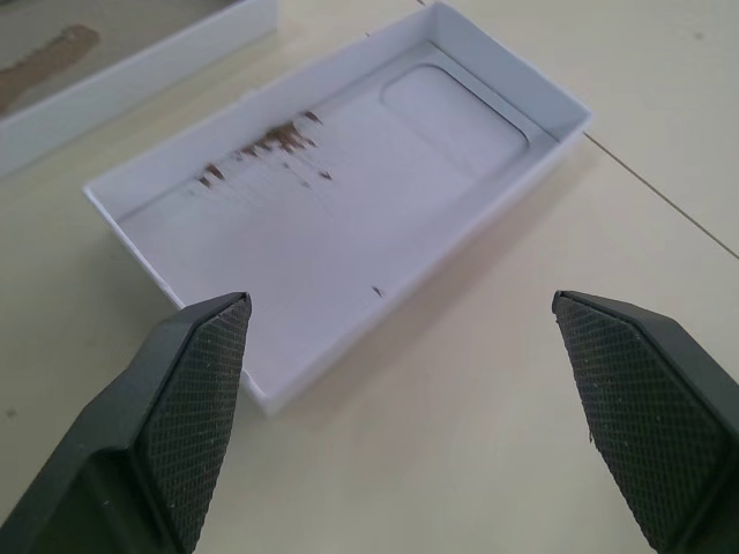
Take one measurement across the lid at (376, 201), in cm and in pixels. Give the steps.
Real size ≈ 14.8 cm
Endpoints: (276, 81), (434, 271)
Apparent size = √((434 − 276)² + (271 − 81)²) = 247 px
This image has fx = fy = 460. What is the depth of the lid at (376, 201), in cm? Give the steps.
Depth = focal length × real size / apparent size = 460 × 14.8 / 247 = 27.6 cm
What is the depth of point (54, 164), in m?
0.256
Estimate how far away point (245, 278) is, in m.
0.243
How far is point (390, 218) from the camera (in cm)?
27.3
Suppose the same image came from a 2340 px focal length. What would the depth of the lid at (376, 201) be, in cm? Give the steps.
Depth = focal length × real size / apparent size = 2340 × 14.8 / 247 = 140.2 cm
